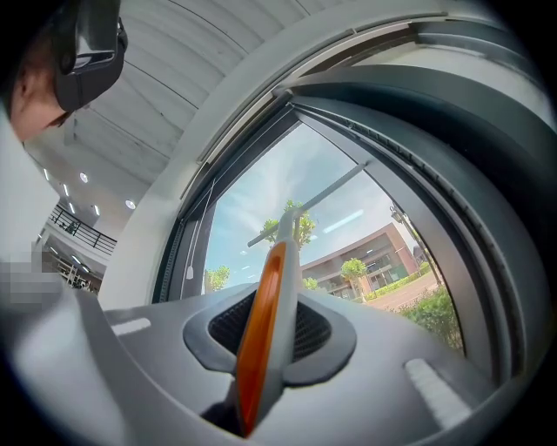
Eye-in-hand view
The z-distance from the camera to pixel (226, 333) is 6 cm.
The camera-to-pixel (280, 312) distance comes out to 7 cm.
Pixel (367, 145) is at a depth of 14 cm.
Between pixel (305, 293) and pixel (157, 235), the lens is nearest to pixel (305, 293).
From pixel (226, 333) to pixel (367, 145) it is 24 cm.
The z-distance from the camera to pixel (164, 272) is 48 cm.
